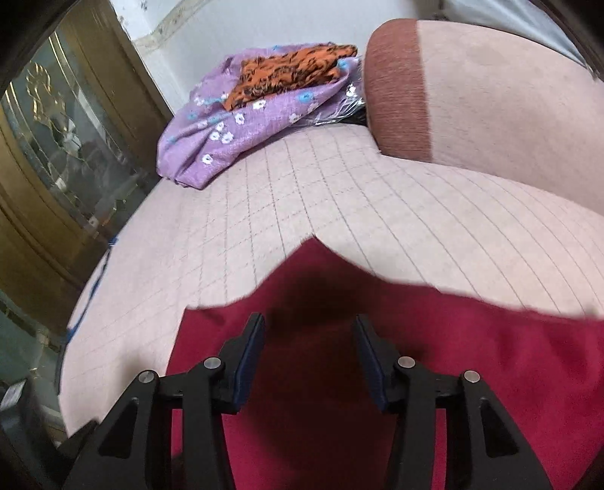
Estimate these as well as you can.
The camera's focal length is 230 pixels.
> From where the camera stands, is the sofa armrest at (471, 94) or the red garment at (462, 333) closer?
The red garment
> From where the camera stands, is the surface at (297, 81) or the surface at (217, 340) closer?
The surface at (217, 340)
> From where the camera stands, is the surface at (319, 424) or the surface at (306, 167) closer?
The surface at (319, 424)
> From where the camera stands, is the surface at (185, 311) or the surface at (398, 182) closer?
The surface at (185, 311)
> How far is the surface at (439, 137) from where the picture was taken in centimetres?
23.9 centimetres
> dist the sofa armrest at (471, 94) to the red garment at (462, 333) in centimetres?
27.7 centimetres
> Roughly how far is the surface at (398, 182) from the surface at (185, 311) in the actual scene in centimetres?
26.2 centimetres
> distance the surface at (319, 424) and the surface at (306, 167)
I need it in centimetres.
28.8 centimetres
